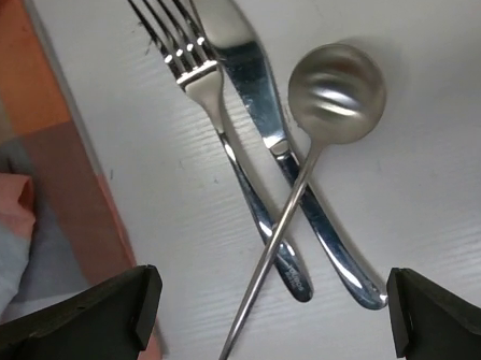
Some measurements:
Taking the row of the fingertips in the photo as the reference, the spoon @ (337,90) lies above it.
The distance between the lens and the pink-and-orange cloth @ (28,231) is 266 mm.
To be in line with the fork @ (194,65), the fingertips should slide 46 mm left.
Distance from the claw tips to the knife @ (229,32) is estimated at 138 mm.
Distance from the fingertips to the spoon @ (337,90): 100 mm.
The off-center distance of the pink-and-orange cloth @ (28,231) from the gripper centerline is 160 mm left.
